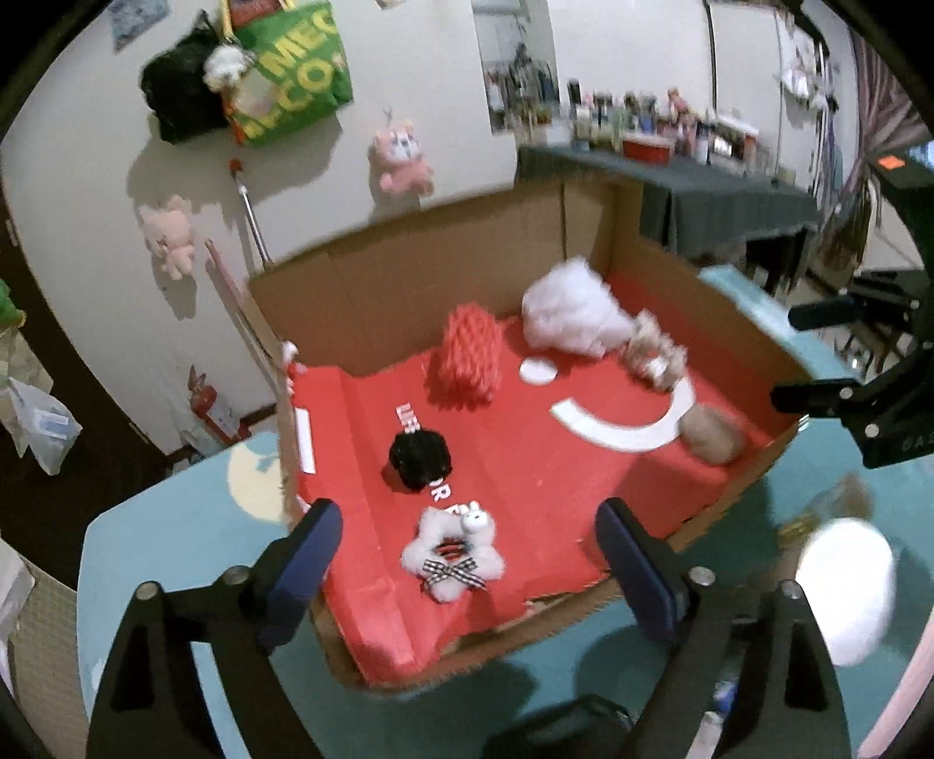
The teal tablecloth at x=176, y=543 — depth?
230 mm
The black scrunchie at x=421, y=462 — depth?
225 mm
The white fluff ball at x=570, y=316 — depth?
273 mm
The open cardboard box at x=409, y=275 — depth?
278 mm
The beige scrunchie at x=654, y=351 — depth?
263 mm
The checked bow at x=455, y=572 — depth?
186 mm
